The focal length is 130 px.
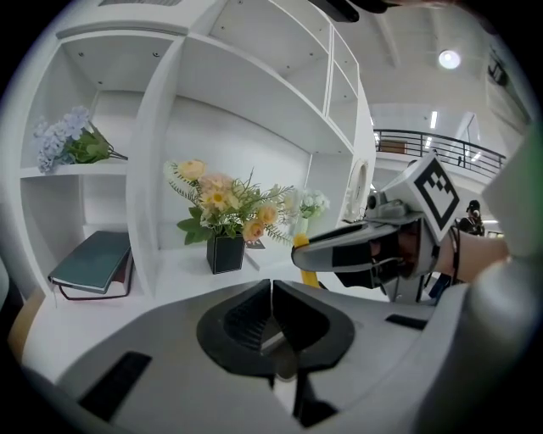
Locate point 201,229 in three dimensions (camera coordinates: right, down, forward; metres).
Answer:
(-0.132, 0.023, 0.222)

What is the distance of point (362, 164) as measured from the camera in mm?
1230

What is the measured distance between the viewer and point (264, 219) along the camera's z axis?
7.88 inches

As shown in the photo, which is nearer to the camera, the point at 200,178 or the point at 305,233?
the point at 200,178

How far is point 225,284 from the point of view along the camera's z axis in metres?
0.299

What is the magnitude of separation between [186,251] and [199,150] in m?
0.347

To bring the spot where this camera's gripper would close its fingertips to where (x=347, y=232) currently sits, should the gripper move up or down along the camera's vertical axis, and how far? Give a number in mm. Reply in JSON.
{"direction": "up", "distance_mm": 33}

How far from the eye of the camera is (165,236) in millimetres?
360

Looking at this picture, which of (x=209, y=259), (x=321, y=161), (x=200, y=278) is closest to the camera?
(x=200, y=278)

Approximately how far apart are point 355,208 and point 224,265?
5.352ft

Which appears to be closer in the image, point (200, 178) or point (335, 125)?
point (200, 178)

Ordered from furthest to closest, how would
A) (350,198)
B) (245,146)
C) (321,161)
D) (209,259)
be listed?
(350,198) > (321,161) > (245,146) > (209,259)

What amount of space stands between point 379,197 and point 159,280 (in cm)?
45.7

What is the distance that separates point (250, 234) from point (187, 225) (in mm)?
125

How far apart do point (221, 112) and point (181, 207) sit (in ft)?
1.189

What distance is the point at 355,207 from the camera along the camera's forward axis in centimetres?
142.7

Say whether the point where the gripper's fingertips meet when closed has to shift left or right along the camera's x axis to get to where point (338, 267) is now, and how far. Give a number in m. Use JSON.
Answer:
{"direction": "right", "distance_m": 0.053}

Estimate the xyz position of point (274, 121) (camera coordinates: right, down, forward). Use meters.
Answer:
(0.009, -0.356, 0.412)

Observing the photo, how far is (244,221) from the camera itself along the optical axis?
198mm

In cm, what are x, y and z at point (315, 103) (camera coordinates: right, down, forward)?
(14.4, -37.9, 33.4)

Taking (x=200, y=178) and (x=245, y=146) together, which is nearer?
(x=200, y=178)

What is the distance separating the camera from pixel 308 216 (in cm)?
65.8

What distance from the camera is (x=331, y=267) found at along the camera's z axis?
0.357 ft

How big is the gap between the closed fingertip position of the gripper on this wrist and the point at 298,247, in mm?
36

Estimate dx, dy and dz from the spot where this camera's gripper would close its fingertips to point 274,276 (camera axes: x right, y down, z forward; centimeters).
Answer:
(0.0, 13.1, 26.3)

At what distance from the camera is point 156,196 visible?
0.318 metres

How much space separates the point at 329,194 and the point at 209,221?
1.934 feet
